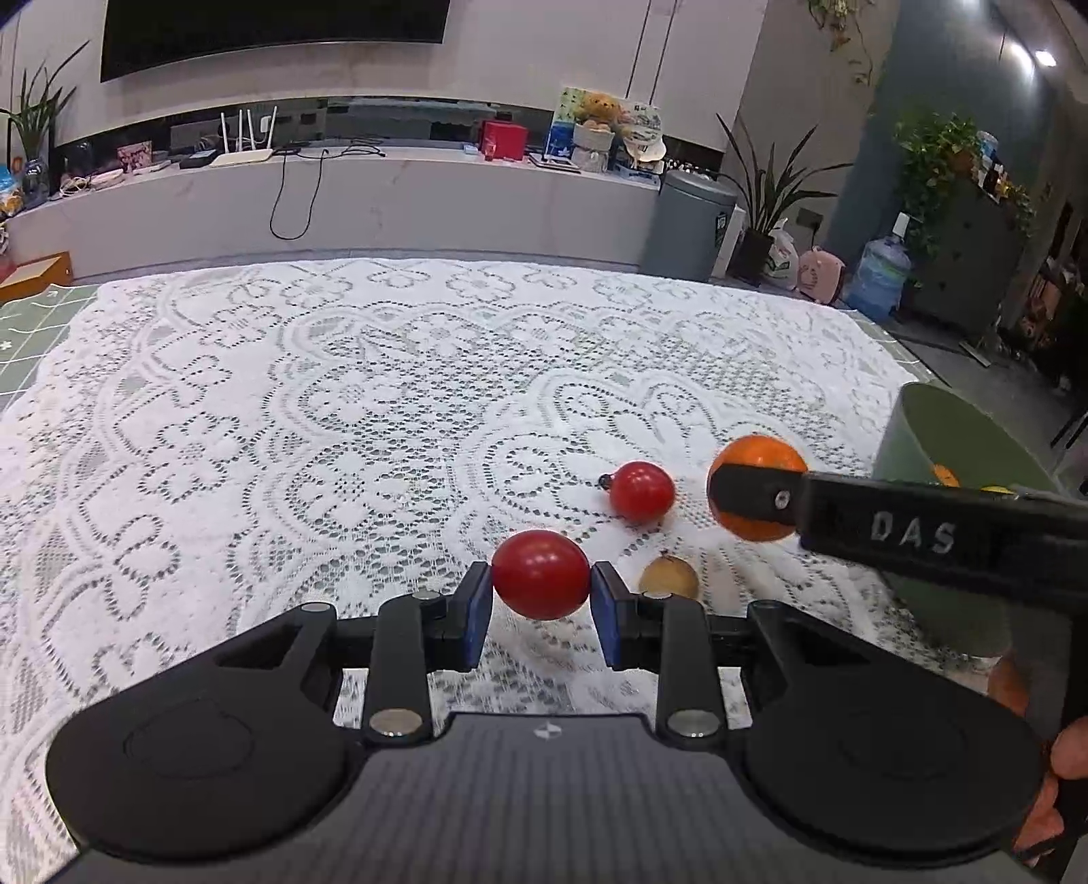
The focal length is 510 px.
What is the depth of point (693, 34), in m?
1.375
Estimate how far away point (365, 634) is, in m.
0.094
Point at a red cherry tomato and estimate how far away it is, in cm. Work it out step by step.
Location: (538, 569)
Edges: (540, 530), (540, 619)
Size in pixels = 619 - 530 = 89 px
True size ≈ 2.7 cm
Distance = focal length · true size / size in pixels = 510 · 2.7 / 89 = 15.5 cm
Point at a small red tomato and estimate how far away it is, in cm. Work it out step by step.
Location: (640, 489)
Edges: (624, 465), (658, 519)
Size in pixels = √((658 - 624)² + (519 - 465)²) = 64 px
True size ≈ 3.1 cm
Distance = focal length · true size / size in pixels = 510 · 3.1 / 64 = 24.7 cm
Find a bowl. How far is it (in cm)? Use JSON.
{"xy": [935, 428], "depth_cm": 28.9}
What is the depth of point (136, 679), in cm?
13.3
